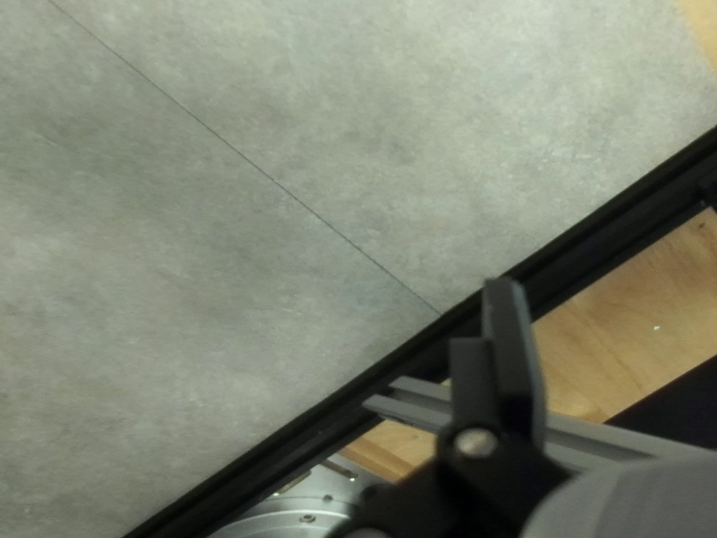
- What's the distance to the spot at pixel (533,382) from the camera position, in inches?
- Roughly 4.5 inches
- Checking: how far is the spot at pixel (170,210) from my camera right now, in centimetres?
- Roughly 29.4 centimetres
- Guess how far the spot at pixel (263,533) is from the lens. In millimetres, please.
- Roughly 433 millimetres
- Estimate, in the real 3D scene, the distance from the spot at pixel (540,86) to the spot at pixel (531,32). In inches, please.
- Roughly 0.9 inches
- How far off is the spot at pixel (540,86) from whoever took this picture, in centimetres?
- Roughly 27.1 centimetres
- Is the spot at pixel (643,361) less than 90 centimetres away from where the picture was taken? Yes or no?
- Yes
